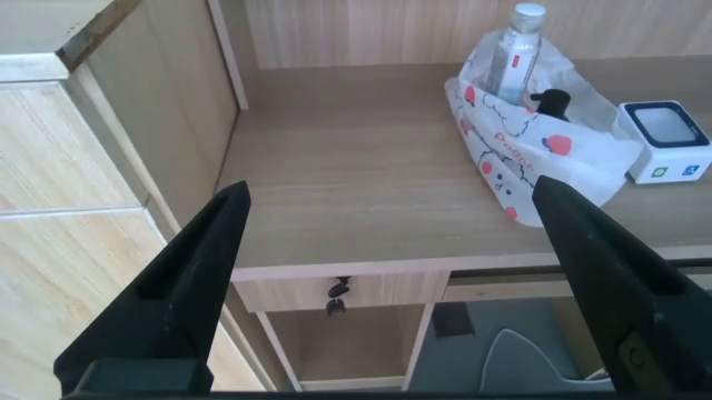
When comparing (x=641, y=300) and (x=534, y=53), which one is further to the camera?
(x=534, y=53)

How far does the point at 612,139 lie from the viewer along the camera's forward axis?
37.1 cm

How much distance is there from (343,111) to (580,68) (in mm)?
455

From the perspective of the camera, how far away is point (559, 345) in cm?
99.2

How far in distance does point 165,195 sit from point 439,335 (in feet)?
2.819

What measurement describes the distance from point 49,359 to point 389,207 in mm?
565

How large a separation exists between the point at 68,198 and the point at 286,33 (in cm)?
44.4

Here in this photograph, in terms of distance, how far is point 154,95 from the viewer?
33.6 cm

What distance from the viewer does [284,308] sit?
0.509 metres

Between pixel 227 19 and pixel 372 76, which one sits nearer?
pixel 227 19

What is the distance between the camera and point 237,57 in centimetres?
54.0

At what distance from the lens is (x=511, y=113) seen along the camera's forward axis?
1.330 feet

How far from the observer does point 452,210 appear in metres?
0.459

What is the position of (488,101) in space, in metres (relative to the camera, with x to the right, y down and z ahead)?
(0.156, -0.131, 0.428)

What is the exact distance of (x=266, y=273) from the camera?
1.364ft

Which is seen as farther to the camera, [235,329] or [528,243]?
[235,329]

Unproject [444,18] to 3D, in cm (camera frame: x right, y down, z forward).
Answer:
(15.0, -33.1, 61.6)

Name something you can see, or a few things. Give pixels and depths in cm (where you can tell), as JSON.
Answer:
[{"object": "clear bottle", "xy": [517, 50]}, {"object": "bag", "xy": [523, 156], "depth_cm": 41.1}]
